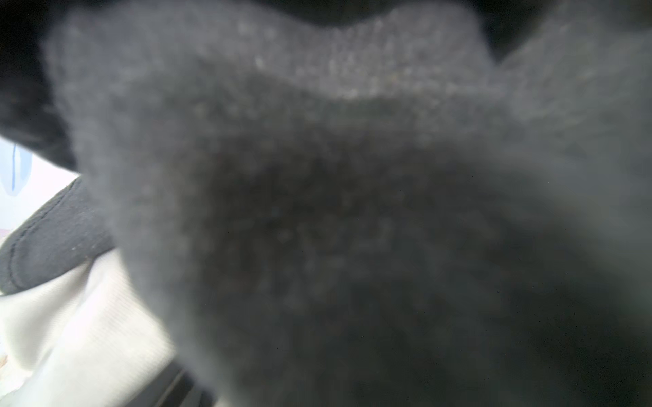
Quick sanity check: pixel 456,363 more than 2 inches out from the camera? Answer: No.
How far is pixel 123,381 from pixel 60,229? Answer: About 3.2 inches.
If you measured straight from pixel 60,282 to pixel 86,343 with a ruler, what would you get? Answer: About 1.5 inches.
From pixel 117,389, how far is pixel 88,258? Answer: About 2.2 inches.
From the camera, how far is pixel 123,381? Answer: About 3.2 inches.
i need the depth for pixel 117,389 Answer: About 3.1 inches.
Pixel 60,229 and pixel 86,343: which one is nearer to the camera? Answer: Pixel 86,343.
